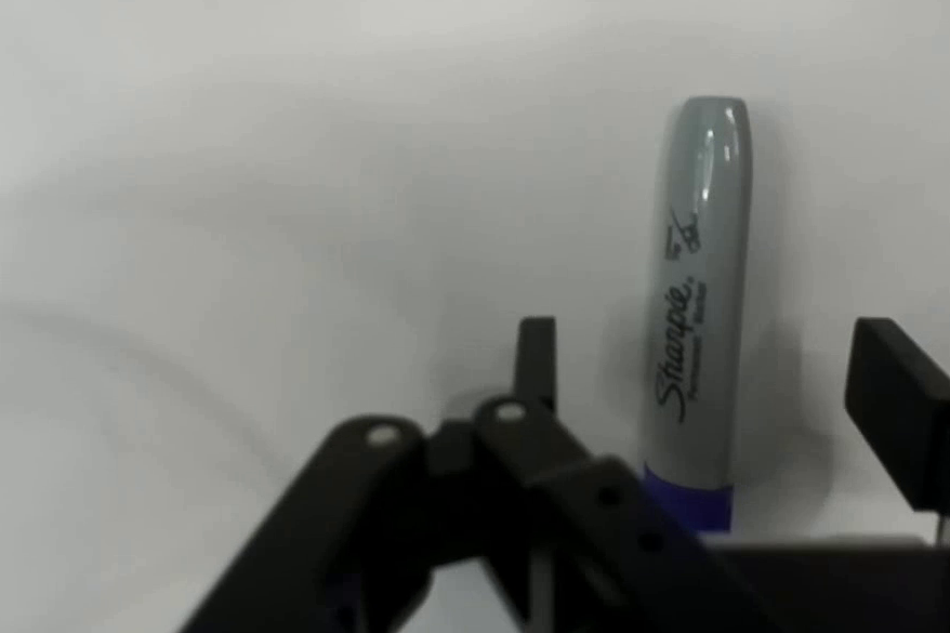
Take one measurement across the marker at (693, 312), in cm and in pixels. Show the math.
True size ≈ 2.1 cm
Endpoints: (648, 310), (742, 316)
Apparent size = √((742 - 648)² + (316 - 310)²) = 94 px
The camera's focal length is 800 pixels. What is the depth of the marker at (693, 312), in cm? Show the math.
Distance from the camera = focal length · true size / apparent size = 800 · 2.1 / 94 = 17.9 cm
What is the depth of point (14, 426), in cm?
18.5
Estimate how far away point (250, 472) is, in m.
0.193
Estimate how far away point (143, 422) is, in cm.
18.8
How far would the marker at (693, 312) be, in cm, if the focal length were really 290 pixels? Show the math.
Distance from the camera = focal length · true size / apparent size = 290 · 2.1 / 94 = 6.5 cm
